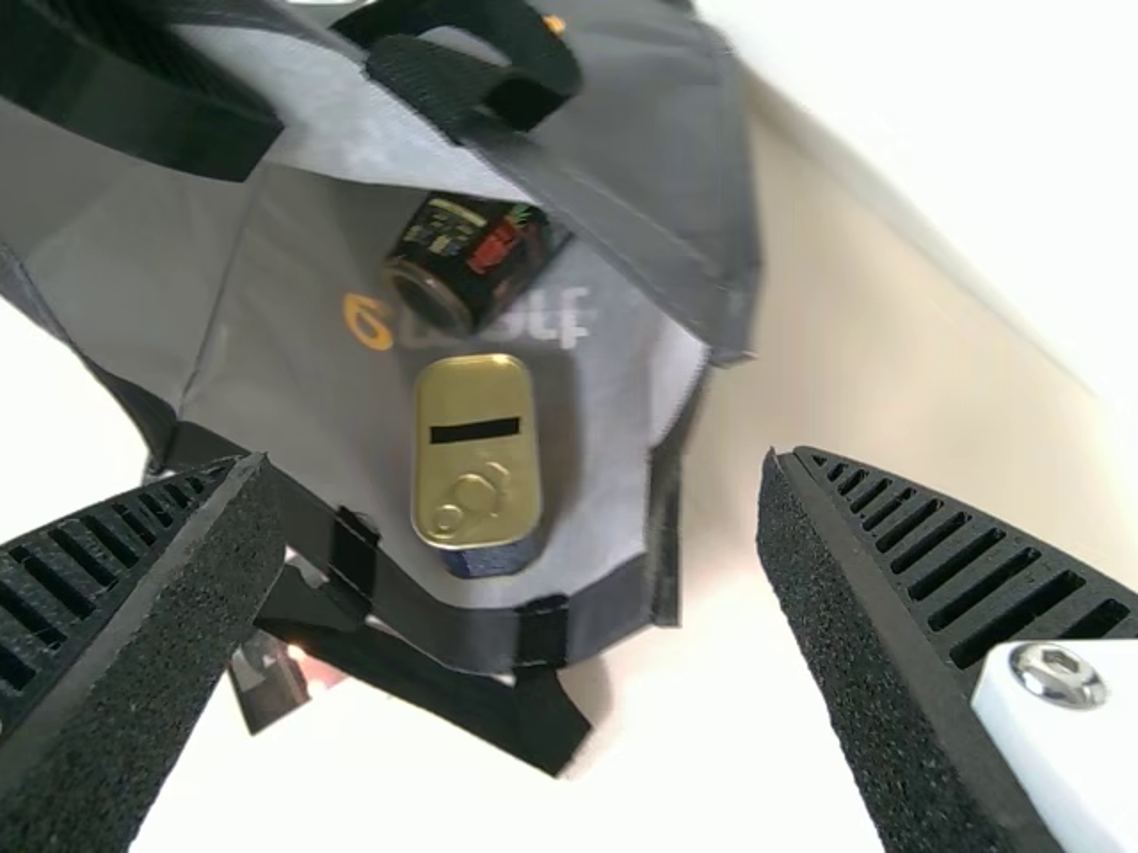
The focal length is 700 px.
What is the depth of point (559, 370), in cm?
38.9
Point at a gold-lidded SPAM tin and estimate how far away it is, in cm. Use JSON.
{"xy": [475, 493], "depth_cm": 31.0}
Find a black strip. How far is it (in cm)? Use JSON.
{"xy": [500, 427], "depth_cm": 32.7}
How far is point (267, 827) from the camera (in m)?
0.31
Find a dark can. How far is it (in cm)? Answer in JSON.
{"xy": [468, 253], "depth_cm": 35.7}
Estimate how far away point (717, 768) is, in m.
0.30
